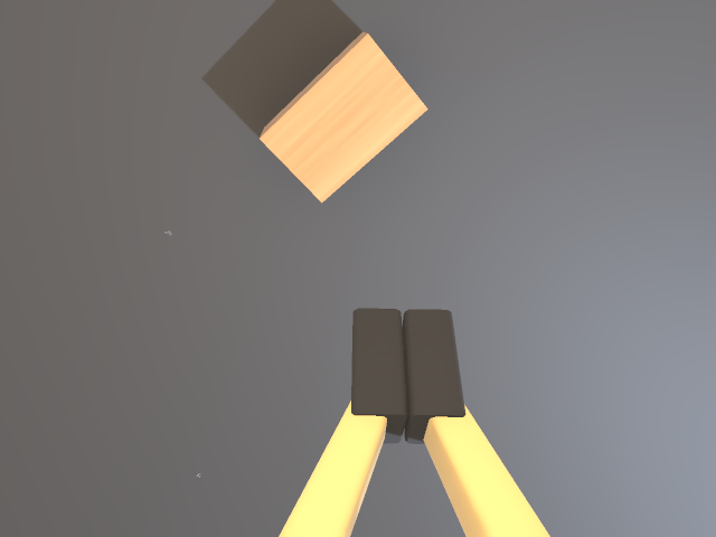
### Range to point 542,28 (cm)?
Around 19.1 centimetres

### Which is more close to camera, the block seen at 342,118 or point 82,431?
The block seen at 342,118

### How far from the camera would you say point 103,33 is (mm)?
Around 181 millimetres

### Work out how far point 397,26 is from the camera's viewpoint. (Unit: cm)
Around 18.7 centimetres

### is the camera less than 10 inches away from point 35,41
Yes

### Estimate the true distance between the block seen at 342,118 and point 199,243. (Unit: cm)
Around 8.4 centimetres

